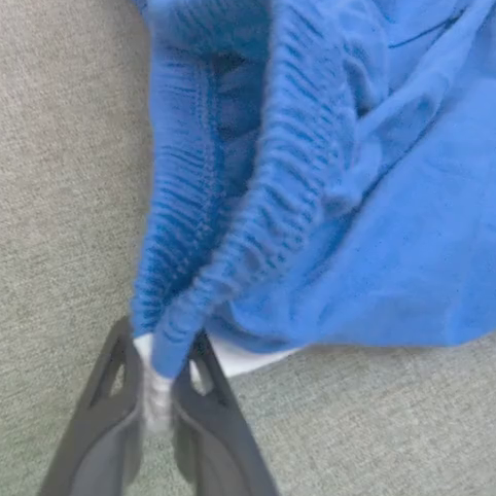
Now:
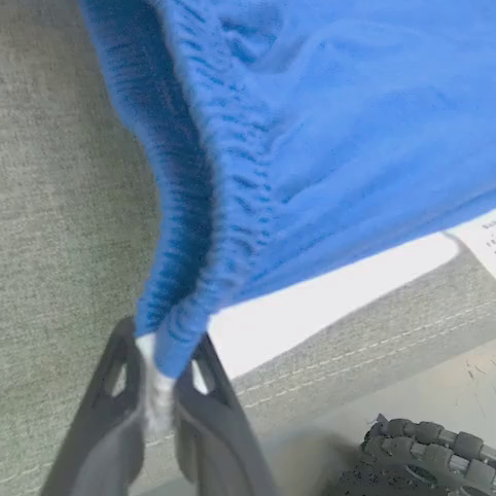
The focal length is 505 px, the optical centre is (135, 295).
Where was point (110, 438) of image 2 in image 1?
on the gripper
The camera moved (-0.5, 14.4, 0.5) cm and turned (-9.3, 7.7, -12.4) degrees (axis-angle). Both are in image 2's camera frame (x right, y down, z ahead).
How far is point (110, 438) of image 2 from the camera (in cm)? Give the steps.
Match in image 1: it moves with the camera, so can't triangulate
Depth ≈ 7.6 cm
